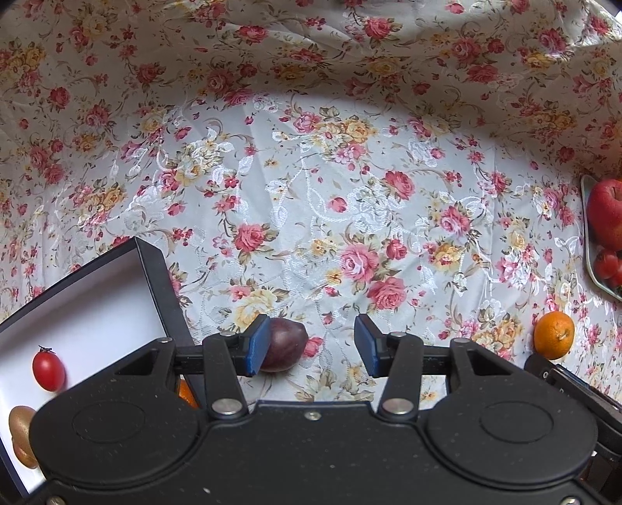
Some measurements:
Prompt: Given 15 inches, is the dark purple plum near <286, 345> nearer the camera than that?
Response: Yes

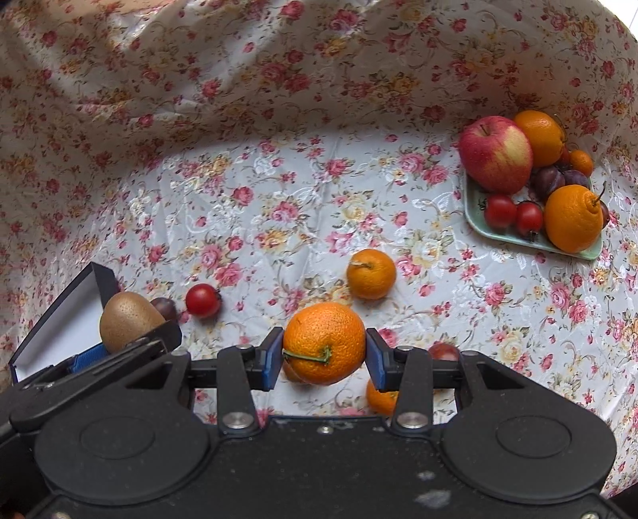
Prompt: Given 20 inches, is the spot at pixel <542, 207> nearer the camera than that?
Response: Yes

